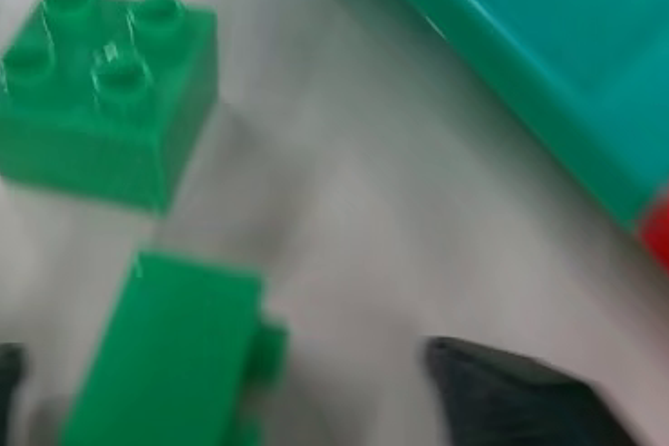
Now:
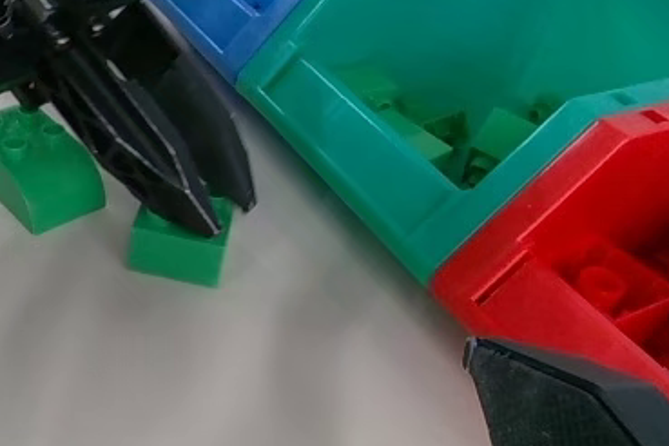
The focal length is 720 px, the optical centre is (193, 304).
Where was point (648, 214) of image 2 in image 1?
out of view
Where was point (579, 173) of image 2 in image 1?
out of view
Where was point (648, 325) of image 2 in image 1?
out of view
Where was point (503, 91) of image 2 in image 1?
out of view
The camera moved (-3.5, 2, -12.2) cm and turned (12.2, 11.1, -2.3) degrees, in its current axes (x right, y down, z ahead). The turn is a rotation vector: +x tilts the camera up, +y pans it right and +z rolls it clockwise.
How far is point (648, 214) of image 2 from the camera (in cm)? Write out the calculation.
Same point in image 1: out of view, so can't triangulate
Estimated depth ≈ 22.9 cm
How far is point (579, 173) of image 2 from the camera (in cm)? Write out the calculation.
Same point in image 1: out of view, so can't triangulate
Estimated depth ≈ 20.2 cm
